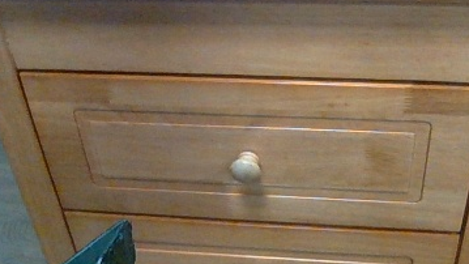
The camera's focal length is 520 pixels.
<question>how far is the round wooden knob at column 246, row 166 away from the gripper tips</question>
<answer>I estimate 334 mm.</answer>
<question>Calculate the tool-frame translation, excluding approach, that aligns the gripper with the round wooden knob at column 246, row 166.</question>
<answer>Move 50 mm left and 181 mm down.</answer>
